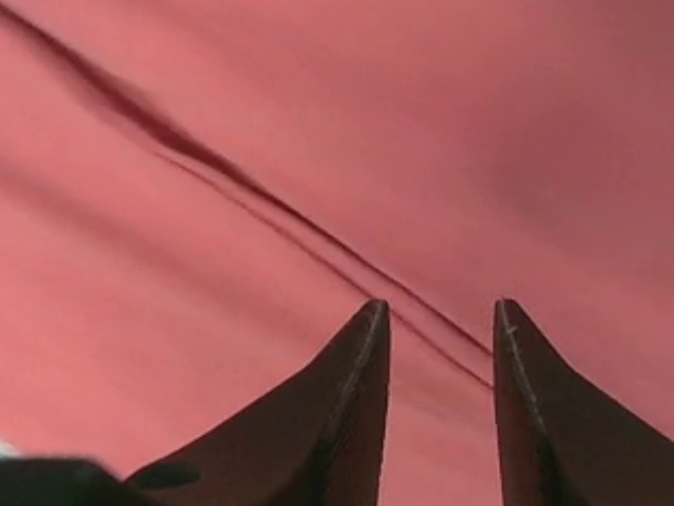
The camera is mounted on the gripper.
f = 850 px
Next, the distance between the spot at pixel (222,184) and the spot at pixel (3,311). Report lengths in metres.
~0.08 m
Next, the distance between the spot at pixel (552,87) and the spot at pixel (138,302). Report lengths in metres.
~0.13 m
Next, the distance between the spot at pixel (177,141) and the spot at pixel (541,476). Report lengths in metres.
~0.17 m
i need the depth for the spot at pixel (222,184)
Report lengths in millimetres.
Around 222 mm.
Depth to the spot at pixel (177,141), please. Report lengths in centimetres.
It's about 22 cm away.
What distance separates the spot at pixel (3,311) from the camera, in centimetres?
It's about 26 cm away.
